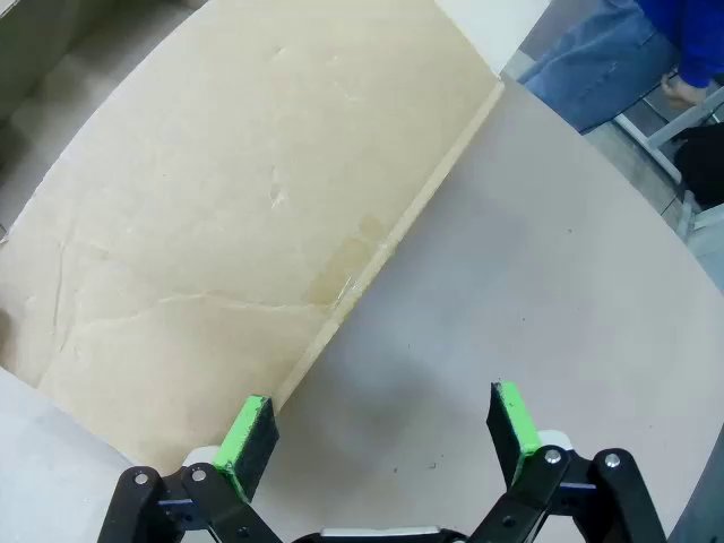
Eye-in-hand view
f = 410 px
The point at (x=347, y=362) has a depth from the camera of 26.3 cm.
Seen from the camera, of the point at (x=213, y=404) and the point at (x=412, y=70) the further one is the point at (x=412, y=70).
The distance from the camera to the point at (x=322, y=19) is 14.3 cm.
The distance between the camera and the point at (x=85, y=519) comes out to 21.7 cm.
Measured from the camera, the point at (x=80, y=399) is 12.1 cm away.
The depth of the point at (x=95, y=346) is 12.3 cm.
